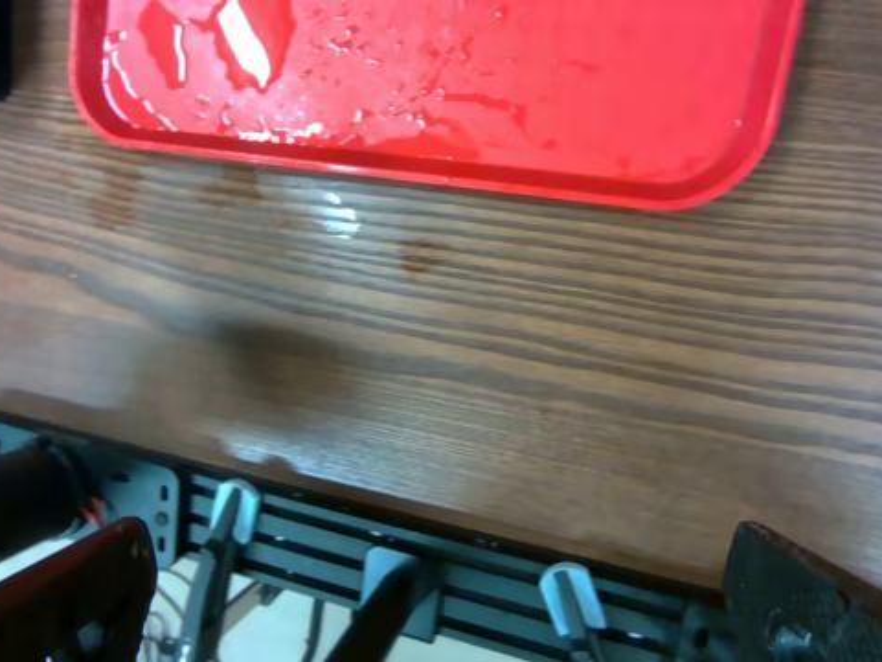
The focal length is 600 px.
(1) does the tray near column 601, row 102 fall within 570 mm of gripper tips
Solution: yep
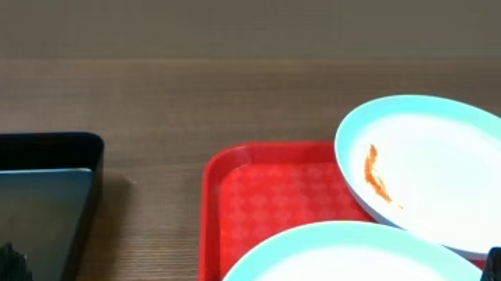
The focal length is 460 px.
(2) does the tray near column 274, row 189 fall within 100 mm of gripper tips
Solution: nope
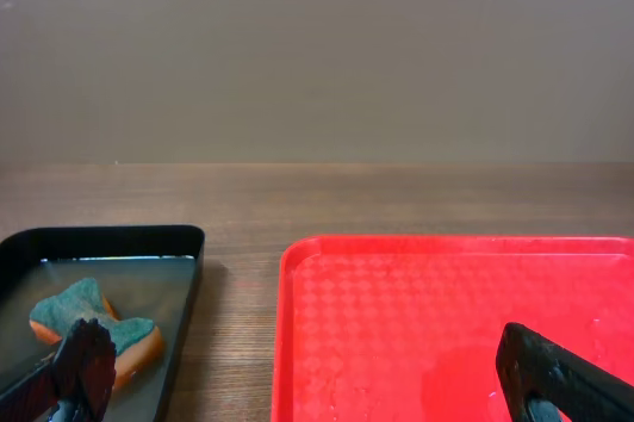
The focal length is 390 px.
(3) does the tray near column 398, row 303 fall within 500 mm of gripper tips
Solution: yep
